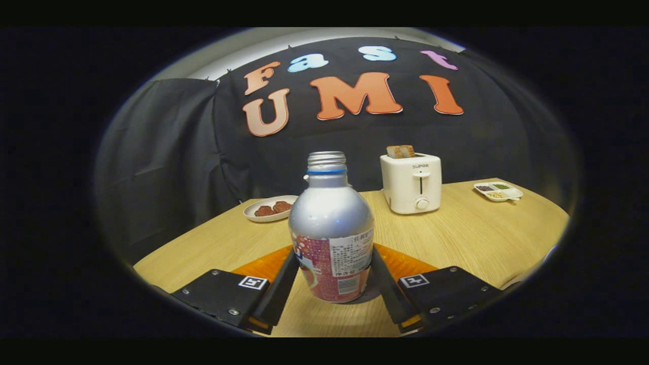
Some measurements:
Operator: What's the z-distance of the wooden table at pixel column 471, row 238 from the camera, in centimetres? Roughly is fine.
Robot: Looks like 17 cm.
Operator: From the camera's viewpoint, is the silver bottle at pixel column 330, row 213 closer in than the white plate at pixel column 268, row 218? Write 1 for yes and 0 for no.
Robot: 1
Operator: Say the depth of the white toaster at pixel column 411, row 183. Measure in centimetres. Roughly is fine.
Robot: It's about 26 cm away.
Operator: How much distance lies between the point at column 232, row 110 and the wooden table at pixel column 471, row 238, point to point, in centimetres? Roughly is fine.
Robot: Roughly 102 cm in a straight line.
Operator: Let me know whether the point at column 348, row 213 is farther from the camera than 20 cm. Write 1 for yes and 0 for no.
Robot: 0
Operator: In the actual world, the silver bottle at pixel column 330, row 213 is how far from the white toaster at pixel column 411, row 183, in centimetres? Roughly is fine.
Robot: It's about 21 cm.
